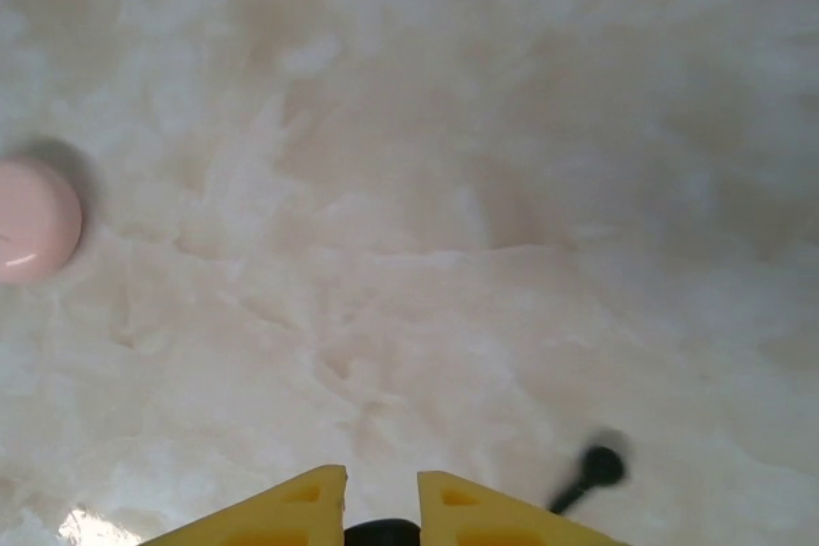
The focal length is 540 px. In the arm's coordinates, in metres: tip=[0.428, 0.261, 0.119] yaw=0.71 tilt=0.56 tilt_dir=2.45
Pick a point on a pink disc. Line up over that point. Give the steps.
Pink disc: at (15, 211)
Spot straight below the gripper: (412, 416)
Error right in the picture ≈ -0.147 m
Error up in the picture ≈ 0.076 m
Picture right, in the arm's axes = (cos(yaw), sin(yaw)) = (cos(0.71), sin(0.71)) = (0.758, 0.652)
Picture up, in the arm's axes = (-sin(yaw), cos(yaw)) = (-0.652, 0.758)
Move = error right * picture right + error up * picture up = -0.147 * (0.758, 0.652) + 0.076 * (-0.652, 0.758) = (-0.161, -0.038) m
New position = tip + move = (0.428, 0.261) + (-0.161, -0.038) = (0.267, 0.223) m
Length of the move = sqrt((-0.161)^2 + (-0.038)^2) = 0.165 m
Lined up before the move (within 0.02 m)? 0.165 >= 0.02, so no
